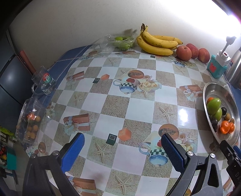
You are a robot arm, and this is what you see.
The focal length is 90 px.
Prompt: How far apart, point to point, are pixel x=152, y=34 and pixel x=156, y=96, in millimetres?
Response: 374mm.

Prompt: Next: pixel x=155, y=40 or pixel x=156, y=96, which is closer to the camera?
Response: Pixel x=156, y=96.

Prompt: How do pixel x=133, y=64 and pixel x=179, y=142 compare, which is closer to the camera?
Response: Pixel x=179, y=142.

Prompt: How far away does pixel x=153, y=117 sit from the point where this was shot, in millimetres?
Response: 214mm.

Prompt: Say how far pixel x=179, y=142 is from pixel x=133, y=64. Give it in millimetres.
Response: 291mm.

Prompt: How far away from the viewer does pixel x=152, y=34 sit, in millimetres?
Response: 356mm.

